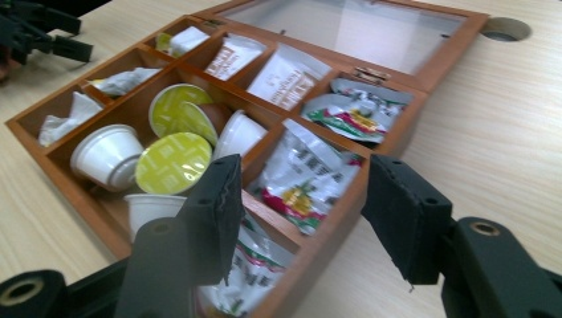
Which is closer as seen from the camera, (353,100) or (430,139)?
(353,100)

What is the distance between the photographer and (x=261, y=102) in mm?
205

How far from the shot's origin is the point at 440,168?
0.214 meters

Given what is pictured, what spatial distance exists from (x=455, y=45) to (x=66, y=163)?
0.329 meters

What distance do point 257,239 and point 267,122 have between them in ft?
0.275

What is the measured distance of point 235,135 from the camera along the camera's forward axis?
19.4 cm

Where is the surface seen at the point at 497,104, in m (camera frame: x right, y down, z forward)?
(0.186, -0.047, 0.245)

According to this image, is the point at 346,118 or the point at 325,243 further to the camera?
the point at 346,118

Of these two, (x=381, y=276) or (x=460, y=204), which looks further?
(x=460, y=204)

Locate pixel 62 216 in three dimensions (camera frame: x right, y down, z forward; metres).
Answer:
(-0.175, 0.047, 0.229)

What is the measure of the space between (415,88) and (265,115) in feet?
0.347

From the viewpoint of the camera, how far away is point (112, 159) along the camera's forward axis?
206 mm

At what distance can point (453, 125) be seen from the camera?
0.777 feet

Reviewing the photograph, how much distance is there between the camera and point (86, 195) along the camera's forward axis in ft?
0.666

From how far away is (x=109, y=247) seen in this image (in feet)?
0.499

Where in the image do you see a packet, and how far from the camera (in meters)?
(301,176), 0.178 meters

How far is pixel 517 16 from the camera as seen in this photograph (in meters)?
0.321

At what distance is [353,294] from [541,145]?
184 mm
